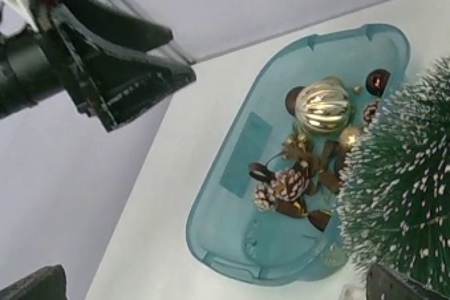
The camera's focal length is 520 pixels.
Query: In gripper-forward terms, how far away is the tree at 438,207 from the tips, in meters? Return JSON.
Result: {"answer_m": 0.058}
